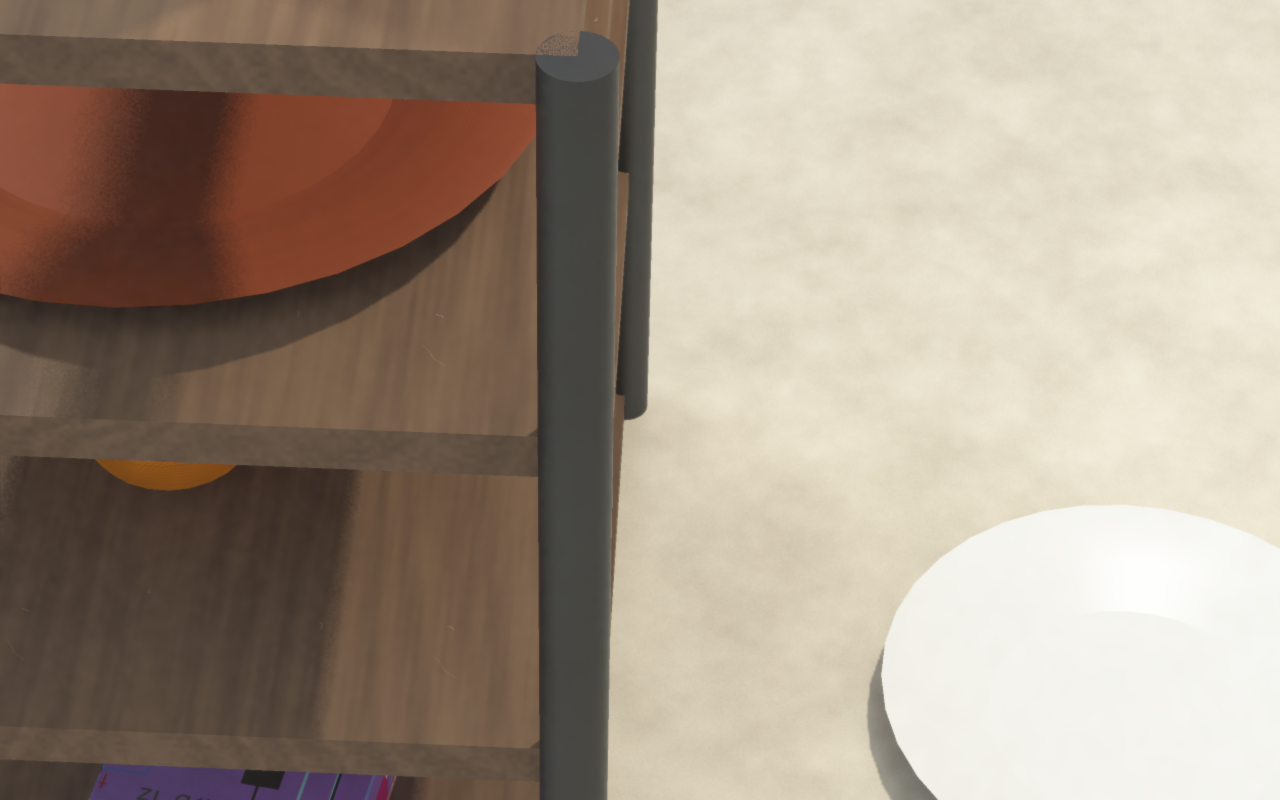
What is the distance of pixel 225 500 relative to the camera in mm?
1089

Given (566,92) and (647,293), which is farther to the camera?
(647,293)

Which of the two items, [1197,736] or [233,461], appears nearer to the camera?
[233,461]

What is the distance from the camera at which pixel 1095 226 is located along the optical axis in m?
1.650

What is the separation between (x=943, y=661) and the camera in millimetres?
1412

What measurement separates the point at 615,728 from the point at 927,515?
7.71 inches

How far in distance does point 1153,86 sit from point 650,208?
39.9 centimetres

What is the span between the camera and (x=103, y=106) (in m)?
1.019

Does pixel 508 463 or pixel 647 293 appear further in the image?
pixel 647 293

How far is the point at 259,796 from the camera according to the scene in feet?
3.704

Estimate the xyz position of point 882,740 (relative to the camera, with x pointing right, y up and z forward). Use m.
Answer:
(0.105, -0.147, 1.395)

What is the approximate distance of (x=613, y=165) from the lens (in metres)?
0.843

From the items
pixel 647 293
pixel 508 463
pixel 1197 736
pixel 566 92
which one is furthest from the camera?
pixel 647 293

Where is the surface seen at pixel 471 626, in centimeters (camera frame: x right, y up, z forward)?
(-5.5, -7.4, 104.8)

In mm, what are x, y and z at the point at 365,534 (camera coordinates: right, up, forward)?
(-92, -45, 1078)

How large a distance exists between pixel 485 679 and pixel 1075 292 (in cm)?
65.5

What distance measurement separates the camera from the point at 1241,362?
1.576 metres

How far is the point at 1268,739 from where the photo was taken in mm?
1393

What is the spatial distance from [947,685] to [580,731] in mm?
443

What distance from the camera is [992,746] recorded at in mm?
1387

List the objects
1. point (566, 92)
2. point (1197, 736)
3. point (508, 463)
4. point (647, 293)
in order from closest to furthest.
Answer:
point (566, 92), point (508, 463), point (1197, 736), point (647, 293)

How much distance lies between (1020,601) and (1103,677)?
53 mm

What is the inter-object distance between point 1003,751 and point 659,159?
0.432m
